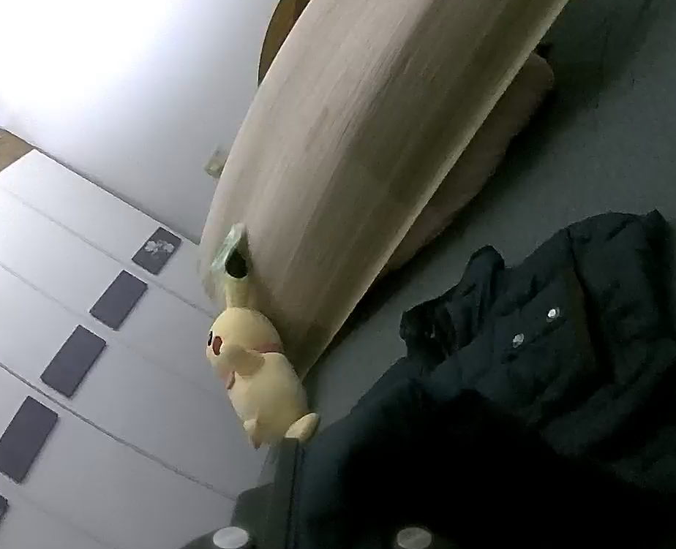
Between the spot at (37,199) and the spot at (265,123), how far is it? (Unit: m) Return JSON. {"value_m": 1.75}
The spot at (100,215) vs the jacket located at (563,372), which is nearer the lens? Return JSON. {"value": "jacket located at (563,372)"}
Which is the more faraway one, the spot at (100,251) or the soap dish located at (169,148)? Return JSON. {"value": null}
